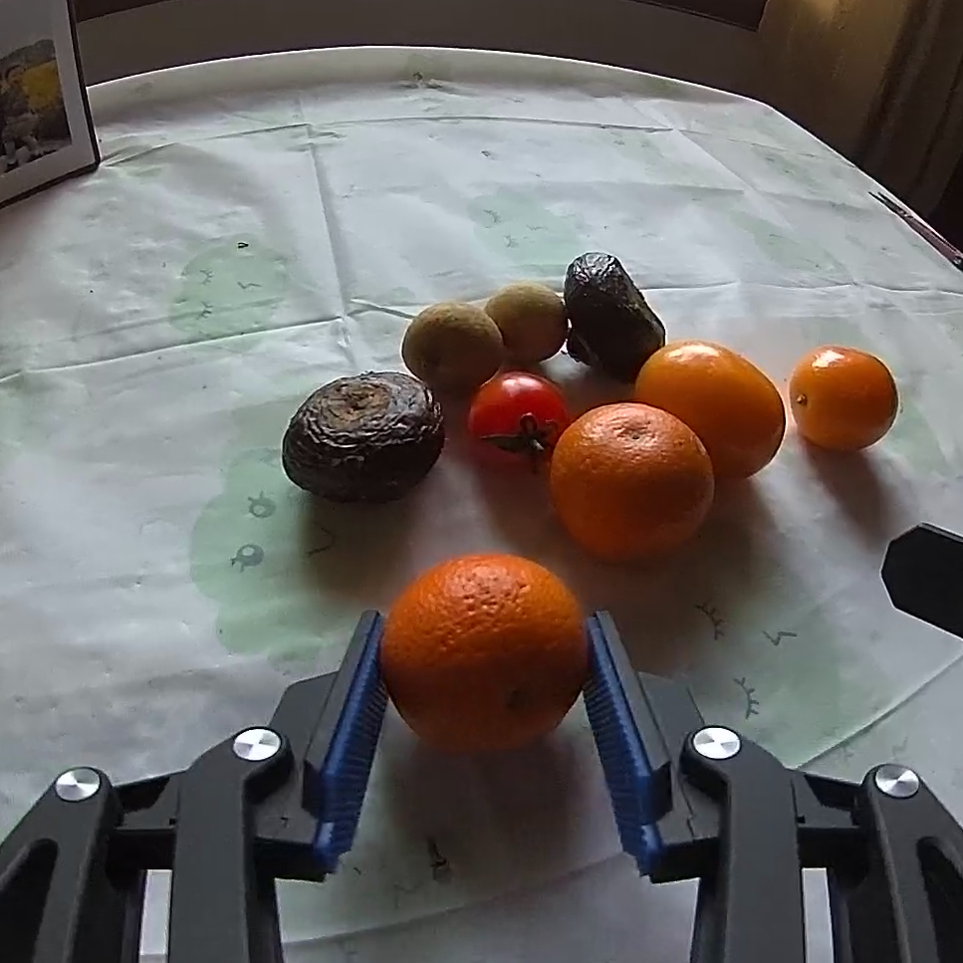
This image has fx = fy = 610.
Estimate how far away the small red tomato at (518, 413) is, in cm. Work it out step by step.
Actual size ~ 2.5 cm
Opposite edges: (493, 460), (539, 375)
Size in pixels = sqrt((539 - 493)**2 + (460 - 375)**2) = 97 px
Distance = focal length * actual size / size in pixels = 610 * 2.5 / 97 = 15.7 cm
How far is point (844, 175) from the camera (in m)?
0.40
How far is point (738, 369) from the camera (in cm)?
15.5
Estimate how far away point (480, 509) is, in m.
0.16
